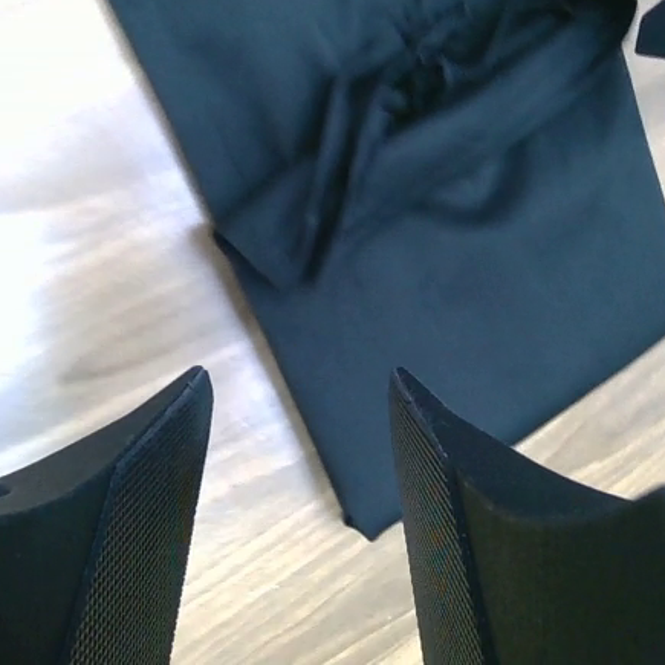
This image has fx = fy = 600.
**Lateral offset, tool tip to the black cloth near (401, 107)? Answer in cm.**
It comes to 3.7 cm right.

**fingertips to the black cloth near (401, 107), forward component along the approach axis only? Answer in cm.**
About 12.2 cm.

